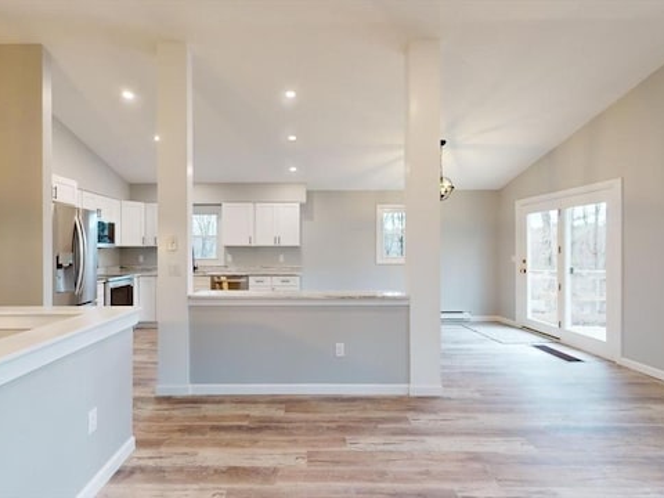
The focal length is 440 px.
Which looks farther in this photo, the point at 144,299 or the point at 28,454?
the point at 144,299

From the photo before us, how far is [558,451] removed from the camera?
2.81 m

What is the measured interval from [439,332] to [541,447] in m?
1.13

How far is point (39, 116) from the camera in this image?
149 inches

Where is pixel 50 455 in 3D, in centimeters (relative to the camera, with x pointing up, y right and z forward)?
(-87, -119, 178)

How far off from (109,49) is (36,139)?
41.0 inches

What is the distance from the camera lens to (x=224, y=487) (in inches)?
89.7

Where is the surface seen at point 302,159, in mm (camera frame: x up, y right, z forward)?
(1294, -444, 6411)

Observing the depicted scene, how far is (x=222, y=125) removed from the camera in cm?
528

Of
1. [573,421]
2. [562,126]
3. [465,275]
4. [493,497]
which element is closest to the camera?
[493,497]

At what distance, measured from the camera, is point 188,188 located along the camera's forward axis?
12.1 ft

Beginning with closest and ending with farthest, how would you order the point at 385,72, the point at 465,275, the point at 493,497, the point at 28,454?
the point at 28,454
the point at 493,497
the point at 385,72
the point at 465,275

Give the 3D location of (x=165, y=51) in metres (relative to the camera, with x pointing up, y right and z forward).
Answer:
(1.67, -1.42, 3.65)

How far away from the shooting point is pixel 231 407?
340cm

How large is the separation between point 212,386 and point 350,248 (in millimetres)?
4428

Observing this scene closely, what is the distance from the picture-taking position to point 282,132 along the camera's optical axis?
5529 mm

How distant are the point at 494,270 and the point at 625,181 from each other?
3.20 metres

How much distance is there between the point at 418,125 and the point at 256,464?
2.81m

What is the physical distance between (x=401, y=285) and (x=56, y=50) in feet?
19.4

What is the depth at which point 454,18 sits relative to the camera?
3548 mm

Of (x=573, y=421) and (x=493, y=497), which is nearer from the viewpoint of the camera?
(x=493, y=497)

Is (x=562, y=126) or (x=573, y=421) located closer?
(x=573, y=421)

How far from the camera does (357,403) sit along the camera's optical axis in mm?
3560
